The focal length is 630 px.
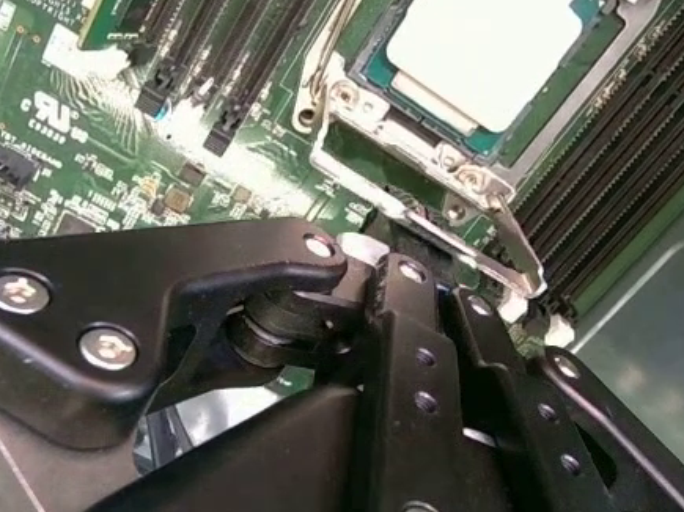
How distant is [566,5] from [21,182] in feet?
0.551

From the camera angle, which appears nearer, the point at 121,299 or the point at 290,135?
the point at 121,299

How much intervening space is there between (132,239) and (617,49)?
151mm

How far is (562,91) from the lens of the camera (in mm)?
182

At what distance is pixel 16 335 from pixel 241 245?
0.143 feet

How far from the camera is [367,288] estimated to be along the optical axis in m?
0.122

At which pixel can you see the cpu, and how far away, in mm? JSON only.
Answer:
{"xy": [499, 25], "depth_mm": 168}

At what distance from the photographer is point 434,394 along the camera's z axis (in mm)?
84

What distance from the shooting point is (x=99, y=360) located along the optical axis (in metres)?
0.067

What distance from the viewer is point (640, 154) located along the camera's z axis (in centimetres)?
19.0

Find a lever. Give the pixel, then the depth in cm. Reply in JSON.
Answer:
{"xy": [510, 237], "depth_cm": 19.7}

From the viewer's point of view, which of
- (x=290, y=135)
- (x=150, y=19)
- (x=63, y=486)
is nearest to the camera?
(x=63, y=486)

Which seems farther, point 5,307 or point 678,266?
point 678,266

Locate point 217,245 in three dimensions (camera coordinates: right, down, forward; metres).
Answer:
(-0.020, -0.002, 0.100)

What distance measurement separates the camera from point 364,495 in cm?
6.4

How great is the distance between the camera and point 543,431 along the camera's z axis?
3.43 inches

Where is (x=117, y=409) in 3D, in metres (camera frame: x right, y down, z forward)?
(-0.024, 0.016, 0.066)

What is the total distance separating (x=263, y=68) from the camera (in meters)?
0.180

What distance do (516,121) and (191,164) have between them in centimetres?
10.0
